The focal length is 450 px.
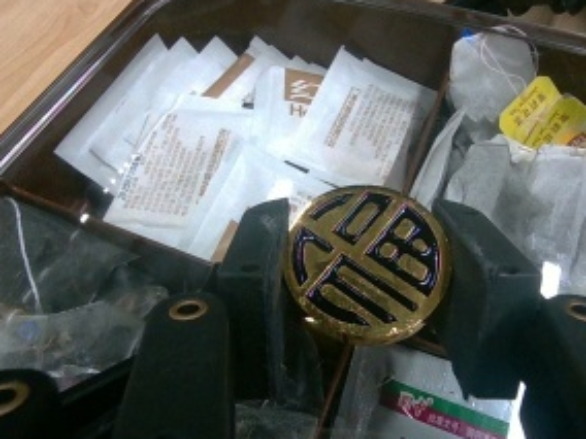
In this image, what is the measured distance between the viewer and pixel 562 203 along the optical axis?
0.124 meters

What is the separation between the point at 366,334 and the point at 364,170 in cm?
10.0

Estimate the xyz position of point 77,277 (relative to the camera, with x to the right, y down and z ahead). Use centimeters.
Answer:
(-6.6, 1.8, 14.0)

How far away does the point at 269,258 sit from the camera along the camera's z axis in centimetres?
8.2

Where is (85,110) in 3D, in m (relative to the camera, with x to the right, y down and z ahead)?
(-0.078, -0.041, 0.173)

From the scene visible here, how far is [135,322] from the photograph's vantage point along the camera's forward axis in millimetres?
136

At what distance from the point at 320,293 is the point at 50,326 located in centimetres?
8.5

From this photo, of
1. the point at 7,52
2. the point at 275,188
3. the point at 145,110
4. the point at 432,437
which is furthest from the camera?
the point at 7,52

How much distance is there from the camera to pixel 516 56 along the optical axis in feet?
0.530

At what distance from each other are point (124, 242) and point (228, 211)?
0.034 meters

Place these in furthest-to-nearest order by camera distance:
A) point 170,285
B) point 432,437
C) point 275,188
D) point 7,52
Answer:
1. point 7,52
2. point 275,188
3. point 170,285
4. point 432,437

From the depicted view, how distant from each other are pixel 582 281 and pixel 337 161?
0.307ft

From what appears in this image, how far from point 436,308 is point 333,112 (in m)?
0.118

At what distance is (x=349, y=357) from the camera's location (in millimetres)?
119

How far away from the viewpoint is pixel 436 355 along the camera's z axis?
114mm

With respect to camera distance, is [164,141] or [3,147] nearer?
[3,147]

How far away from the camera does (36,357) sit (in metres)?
0.121

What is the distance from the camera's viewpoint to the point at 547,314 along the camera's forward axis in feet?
0.223

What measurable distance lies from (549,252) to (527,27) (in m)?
0.091

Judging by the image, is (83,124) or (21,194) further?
(83,124)

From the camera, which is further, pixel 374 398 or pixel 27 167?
pixel 27 167

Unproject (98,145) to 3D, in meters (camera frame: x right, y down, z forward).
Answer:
(-0.075, -0.029, 0.177)

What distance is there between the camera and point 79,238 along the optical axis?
0.145m
